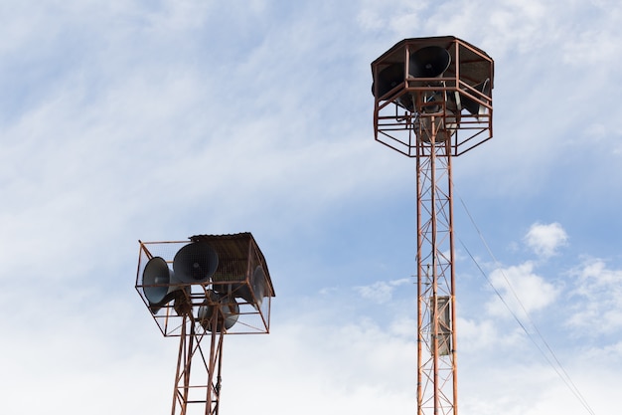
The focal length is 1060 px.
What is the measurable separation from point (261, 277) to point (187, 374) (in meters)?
5.73

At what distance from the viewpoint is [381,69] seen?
5434 centimetres

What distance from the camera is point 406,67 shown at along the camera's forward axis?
52.2 meters

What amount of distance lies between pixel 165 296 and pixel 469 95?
1790 cm

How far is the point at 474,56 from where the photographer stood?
5347 centimetres

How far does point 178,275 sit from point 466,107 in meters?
17.8

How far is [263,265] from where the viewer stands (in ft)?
168

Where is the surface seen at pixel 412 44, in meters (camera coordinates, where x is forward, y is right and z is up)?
(52.75, 5.07, 8.11)

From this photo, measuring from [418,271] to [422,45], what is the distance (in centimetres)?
1126

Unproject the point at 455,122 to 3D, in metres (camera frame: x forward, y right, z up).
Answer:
(54.38, 7.41, 4.33)

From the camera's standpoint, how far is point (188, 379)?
49.5 metres

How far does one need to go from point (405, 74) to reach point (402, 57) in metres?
1.94

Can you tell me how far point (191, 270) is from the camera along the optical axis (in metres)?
47.5

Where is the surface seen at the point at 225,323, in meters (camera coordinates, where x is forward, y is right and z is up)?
(51.25, -4.15, -5.62)

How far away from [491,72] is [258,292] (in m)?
16.5

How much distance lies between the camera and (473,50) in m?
53.0

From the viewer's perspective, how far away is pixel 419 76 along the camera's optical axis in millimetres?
52469

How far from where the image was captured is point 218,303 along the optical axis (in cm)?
4934
